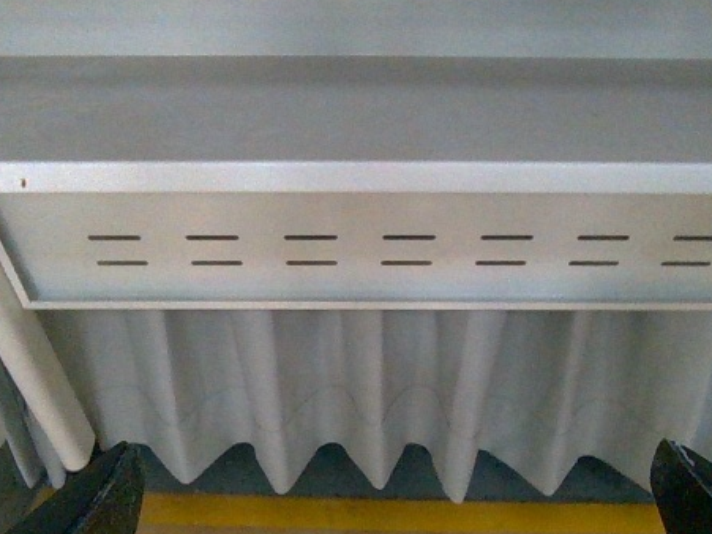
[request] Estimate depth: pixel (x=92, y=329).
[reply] approximately 67.9 cm
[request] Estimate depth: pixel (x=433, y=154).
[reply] approximately 37.2 cm
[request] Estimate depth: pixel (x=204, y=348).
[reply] approximately 72.3 cm
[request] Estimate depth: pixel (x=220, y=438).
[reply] approximately 77.4 cm
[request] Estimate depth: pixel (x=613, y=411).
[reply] approximately 74.7 cm
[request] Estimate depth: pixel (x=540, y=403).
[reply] approximately 74.4 cm
